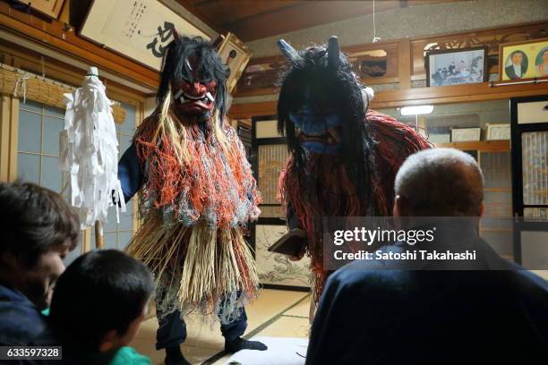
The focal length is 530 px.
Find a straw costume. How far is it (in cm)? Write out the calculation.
Location: (194, 199)
Edge pixels: (175, 33), (184, 360)
Apparent size = √((184 - 175)² + (360 - 33)²) = 327 px
Actual size ≈ 173.1 cm
Distance from the camera = focal length × actual size / apparent size = 530 × 173.1 / 327 = 280.6 cm
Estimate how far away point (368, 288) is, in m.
1.793
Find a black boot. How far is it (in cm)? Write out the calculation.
Location: (243, 345)
Edge pixels: (225, 344), (267, 347)
Apparent size = √((267 - 225)² + (347 - 344)²) = 42 px
Actual size ≈ 24.4 cm
Distance from the camera = focal length × actual size / apparent size = 530 × 24.4 / 42 = 307.9 cm
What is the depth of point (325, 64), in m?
2.267
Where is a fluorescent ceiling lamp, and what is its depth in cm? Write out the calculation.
Location: (415, 110)
Edge pixels: (399, 111), (432, 108)
Apparent size = √((432 - 399)² + (111 - 108)²) = 33 px
Actual size ≈ 27.8 cm
Distance from the camera = focal length × actual size / apparent size = 530 × 27.8 / 33 = 446.5 cm
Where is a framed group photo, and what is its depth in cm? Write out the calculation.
Location: (456, 66)
Edge pixels: (426, 70), (486, 63)
Apparent size = √((486 - 426)² + (70 - 63)²) = 60 px
Actual size ≈ 47.4 cm
Distance from the camera = focal length × actual size / apparent size = 530 × 47.4 / 60 = 418.7 cm
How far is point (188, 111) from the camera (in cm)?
282.6
